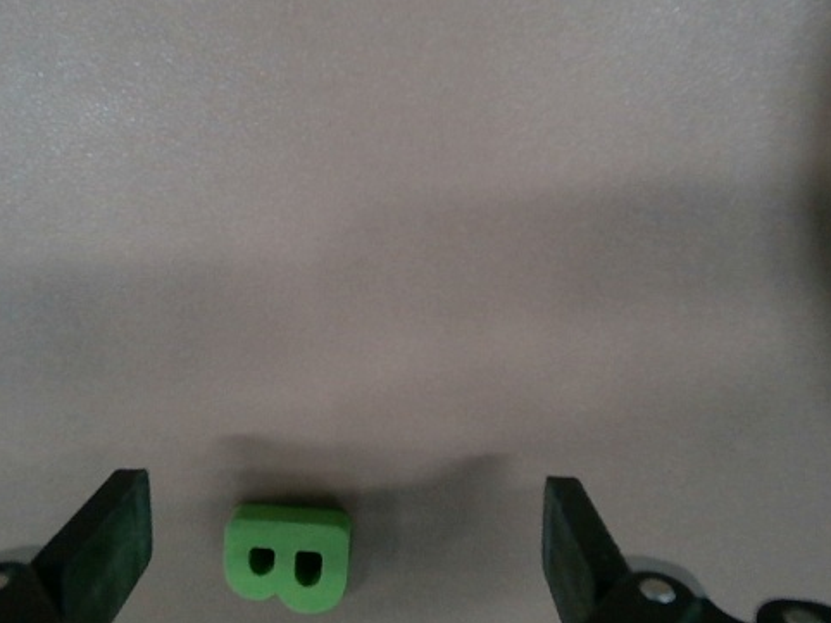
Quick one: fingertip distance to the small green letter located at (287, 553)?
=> 2cm
